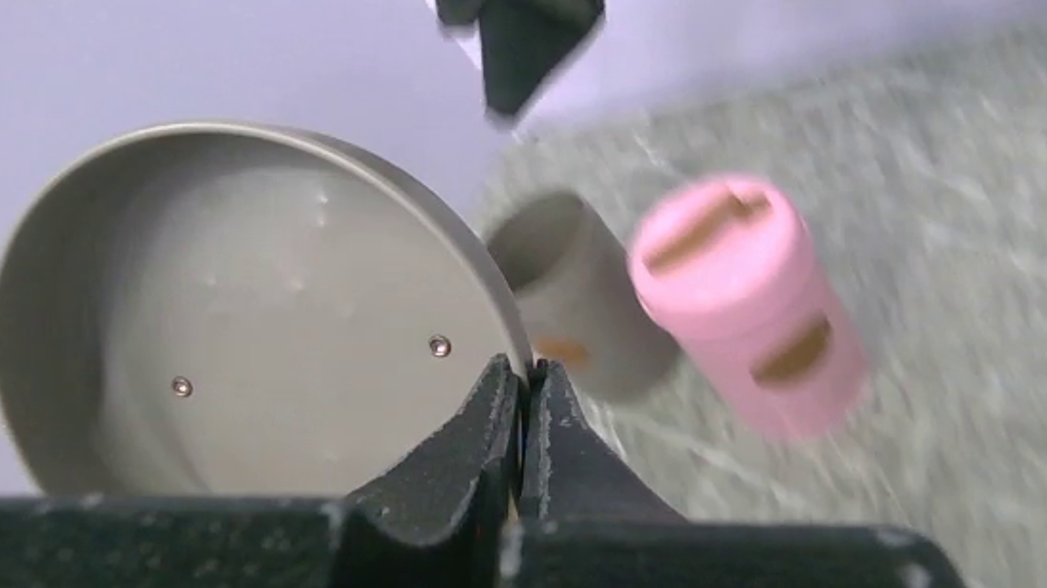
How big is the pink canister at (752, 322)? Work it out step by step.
True size ≈ 18.9 cm
Opposite edges: (686, 189), (810, 437)
Apparent size = sqrt((810 - 686)^2 + (437 - 189)^2) = 277 px
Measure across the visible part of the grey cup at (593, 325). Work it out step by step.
True size ≈ 17.9 cm
Opposite edges: (525, 202), (633, 398)
Apparent size = sqrt((633 - 525)^2 + (398 - 202)^2) = 224 px
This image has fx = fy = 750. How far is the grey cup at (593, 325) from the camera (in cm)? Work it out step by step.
Depth = focal length * true size / apparent size = 750 * 17.9 / 224 = 59.9 cm
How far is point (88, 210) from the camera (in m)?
0.150
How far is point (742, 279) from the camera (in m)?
0.416
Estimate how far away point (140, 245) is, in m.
0.159
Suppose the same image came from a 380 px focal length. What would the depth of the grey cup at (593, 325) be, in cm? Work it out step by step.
Depth = focal length * true size / apparent size = 380 * 17.9 / 224 = 30.4 cm
